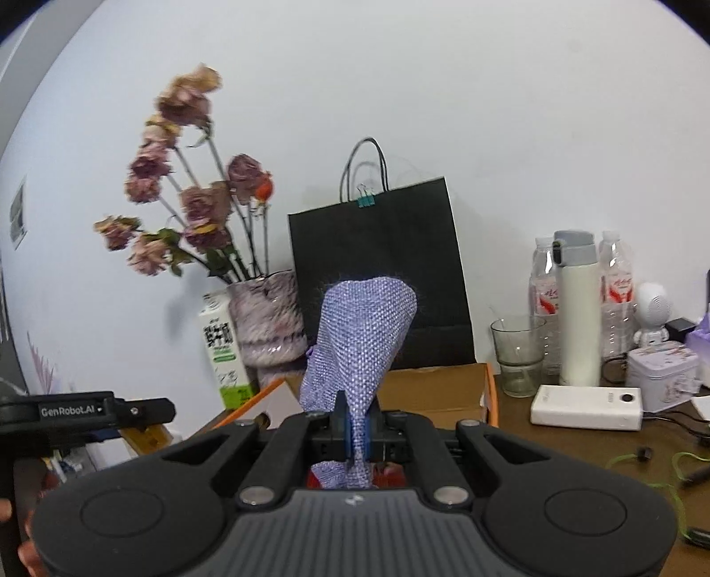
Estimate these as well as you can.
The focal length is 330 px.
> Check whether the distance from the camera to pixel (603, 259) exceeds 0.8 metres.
no
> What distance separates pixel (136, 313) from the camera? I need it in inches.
approximately 31.6 inches
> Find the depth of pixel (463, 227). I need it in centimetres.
approximately 51.7 centimetres
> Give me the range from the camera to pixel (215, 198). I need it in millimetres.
approximately 419 millimetres
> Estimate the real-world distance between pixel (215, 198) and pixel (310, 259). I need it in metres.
approximately 0.173 metres
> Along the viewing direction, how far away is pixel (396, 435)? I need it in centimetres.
approximately 9.3 centimetres
